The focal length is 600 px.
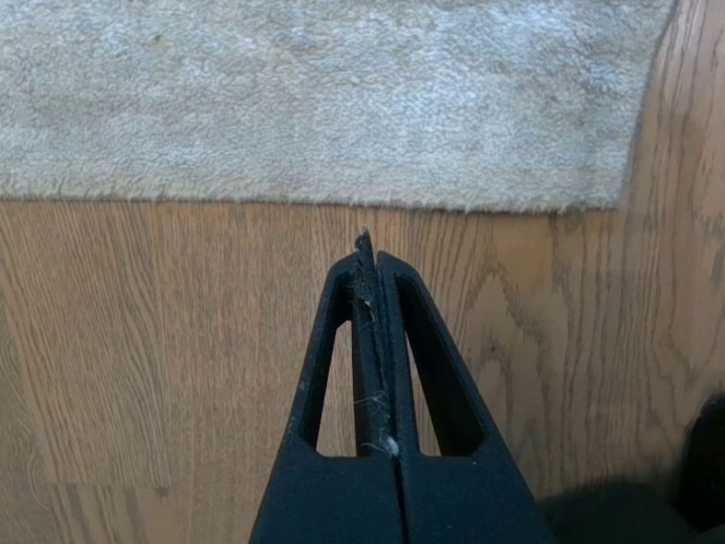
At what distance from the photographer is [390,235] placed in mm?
470

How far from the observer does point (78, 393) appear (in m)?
0.512

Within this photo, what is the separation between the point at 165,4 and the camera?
39.5 cm

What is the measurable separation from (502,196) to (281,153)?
0.159 meters

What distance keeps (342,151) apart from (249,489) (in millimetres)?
332

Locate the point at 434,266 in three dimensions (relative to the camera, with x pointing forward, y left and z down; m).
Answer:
(0.480, -0.056, -0.004)

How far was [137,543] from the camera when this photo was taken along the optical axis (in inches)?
22.69

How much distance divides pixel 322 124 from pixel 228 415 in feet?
0.881

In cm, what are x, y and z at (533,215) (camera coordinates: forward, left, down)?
(47.0, -13.0, -4.3)

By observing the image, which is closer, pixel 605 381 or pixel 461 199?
pixel 461 199

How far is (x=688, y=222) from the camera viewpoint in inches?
18.73

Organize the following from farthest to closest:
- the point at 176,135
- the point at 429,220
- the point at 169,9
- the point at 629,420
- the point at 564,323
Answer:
the point at 629,420 → the point at 564,323 → the point at 429,220 → the point at 176,135 → the point at 169,9

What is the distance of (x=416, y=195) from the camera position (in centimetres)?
43.1

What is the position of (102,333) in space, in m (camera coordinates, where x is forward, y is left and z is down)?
(0.490, 0.222, 0.052)

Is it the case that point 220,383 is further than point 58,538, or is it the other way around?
point 58,538

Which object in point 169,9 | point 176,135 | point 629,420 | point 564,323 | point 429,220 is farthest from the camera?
point 629,420

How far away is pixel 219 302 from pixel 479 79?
0.259 meters

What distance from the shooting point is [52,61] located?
404mm

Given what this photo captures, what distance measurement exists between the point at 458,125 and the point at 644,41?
13.0cm

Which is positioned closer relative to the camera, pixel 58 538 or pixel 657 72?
pixel 657 72

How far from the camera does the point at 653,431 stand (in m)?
0.546

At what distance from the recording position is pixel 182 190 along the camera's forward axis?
440 mm

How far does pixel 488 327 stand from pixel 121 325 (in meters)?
0.308
